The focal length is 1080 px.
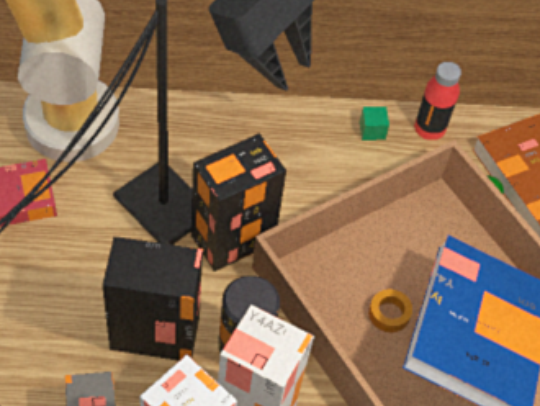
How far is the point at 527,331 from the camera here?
4.123 feet

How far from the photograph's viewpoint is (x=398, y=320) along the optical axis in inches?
52.59

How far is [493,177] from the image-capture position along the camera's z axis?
144.7cm

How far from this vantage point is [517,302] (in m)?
1.284

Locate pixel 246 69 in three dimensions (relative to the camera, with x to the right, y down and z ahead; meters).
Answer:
(-0.061, -0.329, 2.706)

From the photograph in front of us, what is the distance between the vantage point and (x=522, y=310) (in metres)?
1.278

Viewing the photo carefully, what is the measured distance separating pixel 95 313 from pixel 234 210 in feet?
0.735

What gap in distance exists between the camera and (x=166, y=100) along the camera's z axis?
123.9 cm

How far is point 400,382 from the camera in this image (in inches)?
51.58

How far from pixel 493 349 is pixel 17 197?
2.045ft

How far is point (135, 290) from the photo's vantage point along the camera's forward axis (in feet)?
3.841

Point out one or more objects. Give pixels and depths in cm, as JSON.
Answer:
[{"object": "block", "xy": [373, 123], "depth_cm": 148.9}, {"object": "box", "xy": [12, 189], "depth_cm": 139.3}]

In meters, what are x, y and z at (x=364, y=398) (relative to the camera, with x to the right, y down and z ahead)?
(0.107, 0.223, 1.234)

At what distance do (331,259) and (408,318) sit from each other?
0.422ft
